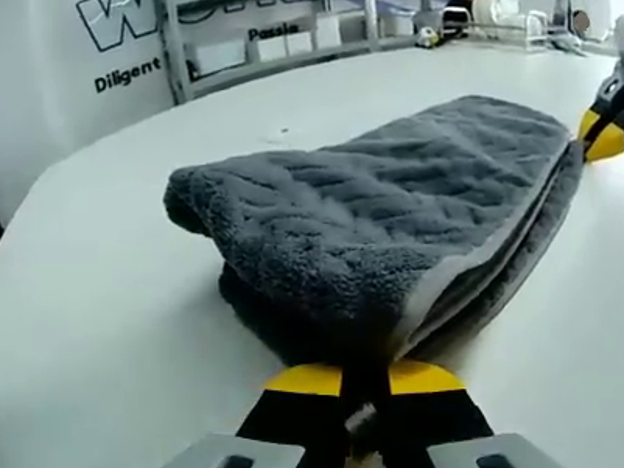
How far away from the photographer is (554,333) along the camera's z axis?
0.390 ft

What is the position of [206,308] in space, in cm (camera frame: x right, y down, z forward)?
(-6.3, 4.4, 18.5)

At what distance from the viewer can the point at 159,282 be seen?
0.213 meters

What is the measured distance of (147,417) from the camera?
129 mm

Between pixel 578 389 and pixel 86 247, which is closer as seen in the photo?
pixel 578 389

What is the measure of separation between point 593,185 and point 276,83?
30.37 inches

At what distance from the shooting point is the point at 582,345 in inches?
4.22

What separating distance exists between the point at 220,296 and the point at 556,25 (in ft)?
8.359

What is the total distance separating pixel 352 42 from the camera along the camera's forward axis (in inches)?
96.23

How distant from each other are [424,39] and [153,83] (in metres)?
1.948

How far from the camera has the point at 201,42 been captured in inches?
84.74

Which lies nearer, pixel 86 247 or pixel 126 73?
pixel 86 247

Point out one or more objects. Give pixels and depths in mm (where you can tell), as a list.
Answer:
- grey towel (386, 230)
- white table (106, 324): 187 mm

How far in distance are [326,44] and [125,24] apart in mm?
1623

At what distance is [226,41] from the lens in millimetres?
1999

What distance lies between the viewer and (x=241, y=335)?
16.4cm

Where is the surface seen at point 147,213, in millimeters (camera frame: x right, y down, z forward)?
(-169, -18, 306)

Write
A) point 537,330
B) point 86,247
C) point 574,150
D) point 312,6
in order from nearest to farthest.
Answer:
point 537,330, point 574,150, point 86,247, point 312,6
